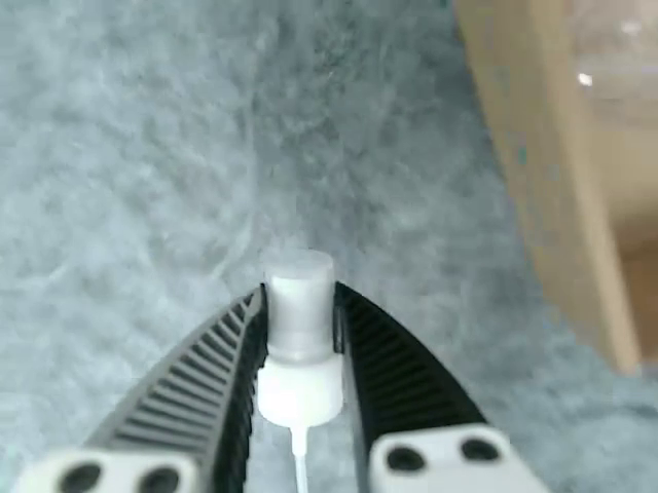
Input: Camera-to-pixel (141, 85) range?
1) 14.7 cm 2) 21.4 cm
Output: 1) 14.7 cm
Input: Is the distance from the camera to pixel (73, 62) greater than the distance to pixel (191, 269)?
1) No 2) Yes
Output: 1) No
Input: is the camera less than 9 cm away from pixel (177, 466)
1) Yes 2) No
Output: 1) Yes
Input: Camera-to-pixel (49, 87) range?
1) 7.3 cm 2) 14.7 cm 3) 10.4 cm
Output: 2) 14.7 cm
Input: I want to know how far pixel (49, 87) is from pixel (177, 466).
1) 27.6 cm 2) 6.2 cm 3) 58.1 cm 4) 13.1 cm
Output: 4) 13.1 cm
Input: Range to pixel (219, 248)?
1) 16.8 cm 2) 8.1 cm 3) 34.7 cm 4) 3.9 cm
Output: 1) 16.8 cm
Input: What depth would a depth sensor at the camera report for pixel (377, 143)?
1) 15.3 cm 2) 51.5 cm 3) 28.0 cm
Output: 1) 15.3 cm
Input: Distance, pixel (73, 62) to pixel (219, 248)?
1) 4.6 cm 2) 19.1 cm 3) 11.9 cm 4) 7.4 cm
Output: 4) 7.4 cm
